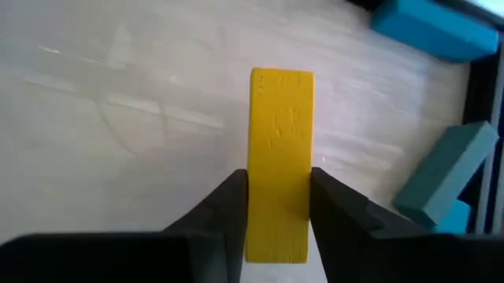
Q: Can I get the width of the long yellow block seen at (280,160) (millimeters)?
A: 25
Q: How much does the long yellow block seen at (280,160) measure along its longest side (millimeters)?
A: 76
Q: What is the distance between the camera and the long yellow block seen at (280,160) (millimeters)?
A: 101
